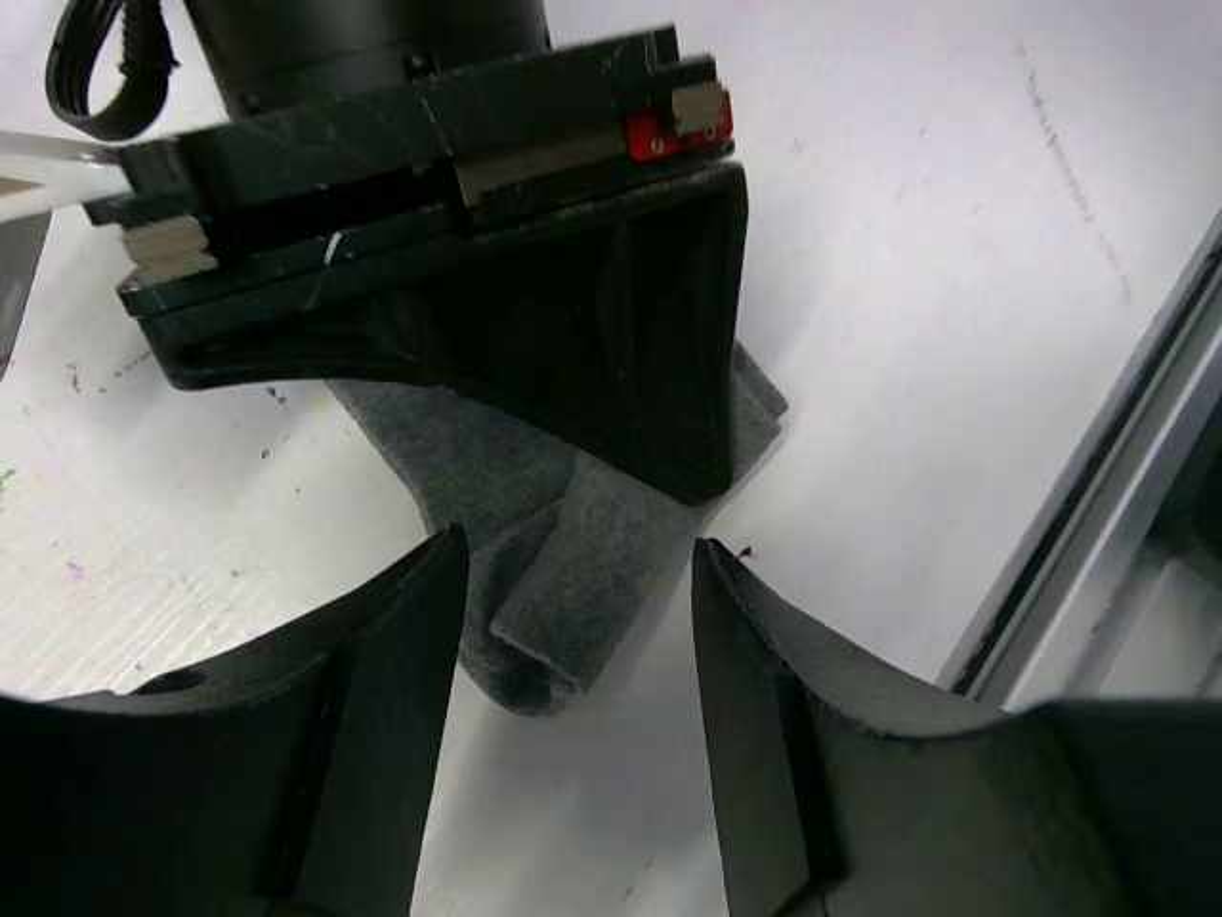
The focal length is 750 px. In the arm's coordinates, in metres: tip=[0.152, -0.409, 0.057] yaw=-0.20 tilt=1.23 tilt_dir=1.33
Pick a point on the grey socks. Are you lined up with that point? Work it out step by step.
Grey socks: pixel (573, 554)
Where the gripper would land if lowered straight down: (569, 578)
Offset right in the picture: about 0.001 m
Offset up in the picture: about 0.006 m
Picture right, in the arm's axes = (cos(yaw), sin(yaw)) = (cos(-0.20), sin(-0.20)) = (0.980, -0.199)
Picture up, in the arm's axes = (-sin(yaw), cos(yaw)) = (0.199, 0.980)
Move = offset right * picture right + offset up * picture up = 0.001 * (0.980, -0.199) + 0.006 * (0.199, 0.980) = (0.002, 0.006) m
Target = tip + move = (0.152, -0.409) + (0.002, 0.006) = (0.154, -0.403) m
Distance to move = sqrt(0.002^2 + 0.006^2) = 0.006 m
Lined up (within 0.02 m)? 0.006 < 0.02, so yes
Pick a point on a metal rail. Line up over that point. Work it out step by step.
Metal rail: pixel (1098, 497)
Where the gripper would land if lowered straight down: (569, 578)
Offset right in the picture: about 0.147 m
Offset up in the picture: about 0.029 m
Picture right, in the arm's axes = (cos(yaw), sin(yaw)) = (cos(-0.20), sin(-0.20)) = (0.980, -0.199)
Picture up, in the arm's axes = (-sin(yaw), cos(yaw)) = (0.199, 0.980)
Move = offset right * picture right + offset up * picture up = 0.147 * (0.980, -0.199) + 0.029 * (0.199, 0.980) = (0.150, -0.001) m
Target = tip + move = (0.152, -0.409) + (0.150, -0.001) = (0.302, -0.410) m
Distance to move = sqrt(0.150^2 + (-0.001)^2) = 0.150 m
Lined up before moving (within 0.02 m)? 0.150 >= 0.02, so no
